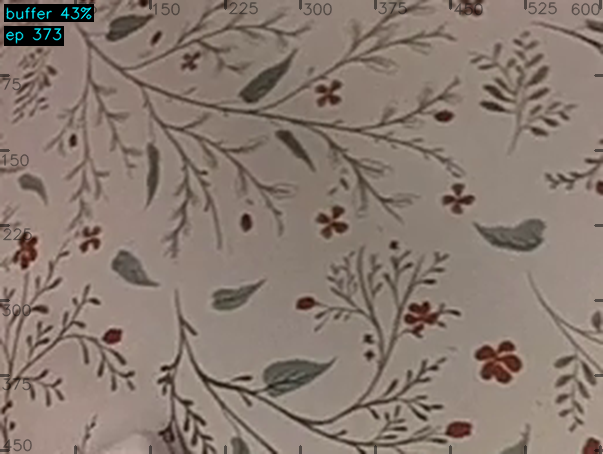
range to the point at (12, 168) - 44 cm.
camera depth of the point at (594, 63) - 31 cm.
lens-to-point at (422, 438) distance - 29 cm.
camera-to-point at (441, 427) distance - 29 cm.
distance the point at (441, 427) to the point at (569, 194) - 10 cm.
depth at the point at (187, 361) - 34 cm.
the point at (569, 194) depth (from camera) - 29 cm.
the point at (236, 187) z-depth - 36 cm.
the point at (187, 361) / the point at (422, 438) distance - 11 cm.
